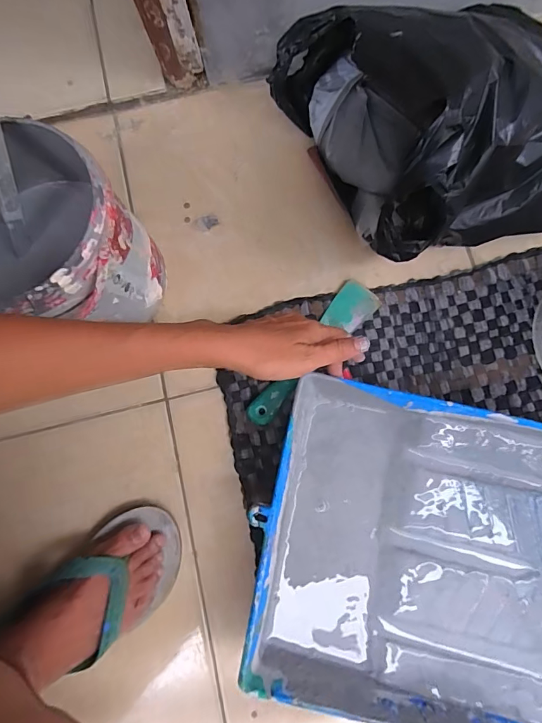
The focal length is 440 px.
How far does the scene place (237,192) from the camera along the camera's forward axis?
55.2cm

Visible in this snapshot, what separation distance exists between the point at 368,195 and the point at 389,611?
1.471 ft

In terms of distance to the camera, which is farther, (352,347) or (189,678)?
(189,678)

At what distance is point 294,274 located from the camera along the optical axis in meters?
0.532

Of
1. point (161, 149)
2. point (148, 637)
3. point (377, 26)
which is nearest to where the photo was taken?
point (377, 26)

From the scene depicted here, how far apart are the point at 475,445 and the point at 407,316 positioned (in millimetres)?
163

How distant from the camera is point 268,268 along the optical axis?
0.538 metres

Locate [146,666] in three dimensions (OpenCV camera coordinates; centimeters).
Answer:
(-12.6, 31.3, 49.0)

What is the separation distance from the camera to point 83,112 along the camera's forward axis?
577mm

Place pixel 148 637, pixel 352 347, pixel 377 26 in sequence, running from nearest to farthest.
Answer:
pixel 352 347 < pixel 377 26 < pixel 148 637

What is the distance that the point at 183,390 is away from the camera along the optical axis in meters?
0.527

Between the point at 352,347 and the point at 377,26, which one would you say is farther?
the point at 377,26

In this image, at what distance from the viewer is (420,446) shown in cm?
46.6

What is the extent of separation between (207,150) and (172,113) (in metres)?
0.078

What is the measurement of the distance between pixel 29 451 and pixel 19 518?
73 millimetres

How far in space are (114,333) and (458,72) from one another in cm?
35.5

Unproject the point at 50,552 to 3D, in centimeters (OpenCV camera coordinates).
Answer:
(-23.7, 20.5, 51.3)

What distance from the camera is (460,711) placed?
0.425 meters

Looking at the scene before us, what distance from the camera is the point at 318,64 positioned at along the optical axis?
1.684 feet

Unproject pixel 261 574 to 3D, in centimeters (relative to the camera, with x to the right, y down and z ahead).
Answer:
(-0.7, 19.4, 42.1)

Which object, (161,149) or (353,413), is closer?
(353,413)

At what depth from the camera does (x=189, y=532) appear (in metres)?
0.506

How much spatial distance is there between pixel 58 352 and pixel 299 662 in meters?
0.371
